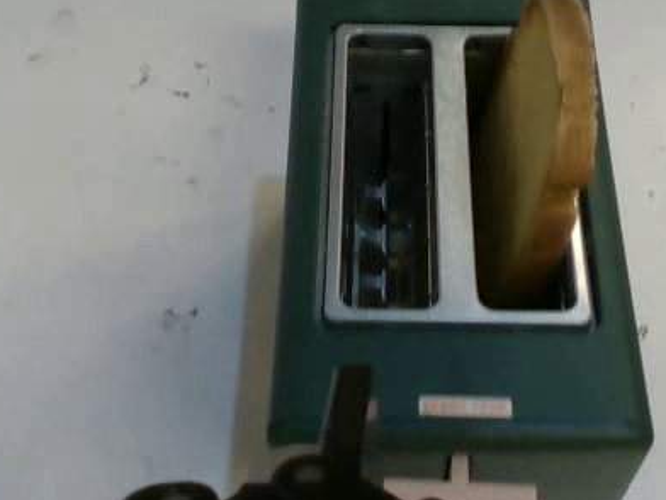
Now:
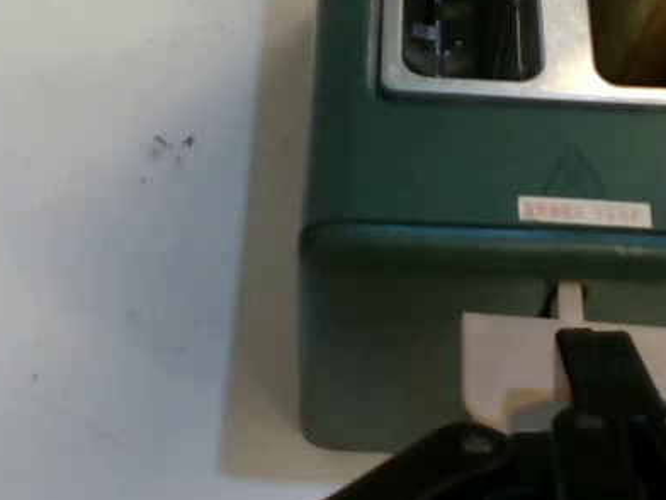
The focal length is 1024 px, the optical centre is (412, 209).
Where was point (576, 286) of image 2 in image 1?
[464, 457]
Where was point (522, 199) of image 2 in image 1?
[421, 399]
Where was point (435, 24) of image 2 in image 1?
[382, 228]
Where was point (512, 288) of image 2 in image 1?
[418, 461]
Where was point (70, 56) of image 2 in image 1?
[98, 245]
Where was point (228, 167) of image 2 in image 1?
[225, 334]
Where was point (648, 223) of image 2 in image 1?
[509, 413]
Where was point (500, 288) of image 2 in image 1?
[410, 461]
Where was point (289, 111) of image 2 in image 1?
[274, 284]
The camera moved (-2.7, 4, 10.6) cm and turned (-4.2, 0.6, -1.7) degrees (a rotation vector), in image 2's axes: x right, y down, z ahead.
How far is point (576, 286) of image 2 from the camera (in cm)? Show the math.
In image 1: (464, 457)
Lens distortion: small
With the camera's turn undone = (464, 457) rotated by (4.2, -0.6, 1.7) degrees = (446, 380)
Shift in x = 446 - 576 = -130 px
Pixels from centre = 446 - 412 = 34 px
Depth = (focal length * move right - pixels from centre * move ahead) / shift = (1024 * (-2.7) - 34 * 10.6) / (-130) = (-2764.8 - 360.4) / (-130) = -3125.2 / (-130) = 24.0 cm
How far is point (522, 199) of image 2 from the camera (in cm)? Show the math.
In image 1: (421, 399)
Lens distortion: small
With the camera's turn undone = (421, 399) rotated by (4.2, -0.6, 1.7) degrees = (406, 322)
Shift in y = 322 - 199 = 123 px
Pixels from centre = 322 - 209 = 113 px
Depth = (focal length * move down - pixels from centre * move ahead) / shift = (1024 * 4 - 113 * 10.6) / 123 = (4096 - 1197.8) / 123 = 2898.2 / 123 = 23.6 cm
